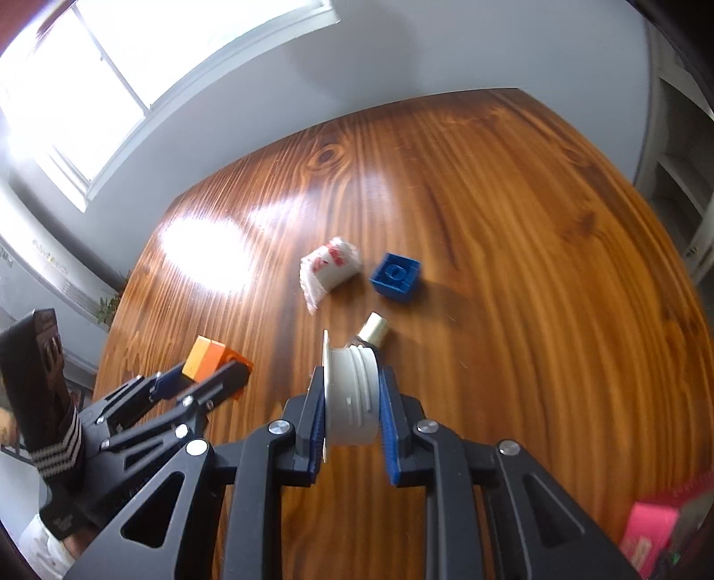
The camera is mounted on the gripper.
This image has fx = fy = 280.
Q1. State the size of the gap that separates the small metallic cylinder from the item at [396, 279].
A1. 0.020 m.

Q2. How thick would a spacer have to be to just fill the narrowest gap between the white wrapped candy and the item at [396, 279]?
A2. 0.020 m.

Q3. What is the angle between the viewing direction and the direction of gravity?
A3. 38°.

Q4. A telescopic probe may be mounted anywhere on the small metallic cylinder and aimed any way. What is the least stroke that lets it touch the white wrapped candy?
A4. 0.044 m.

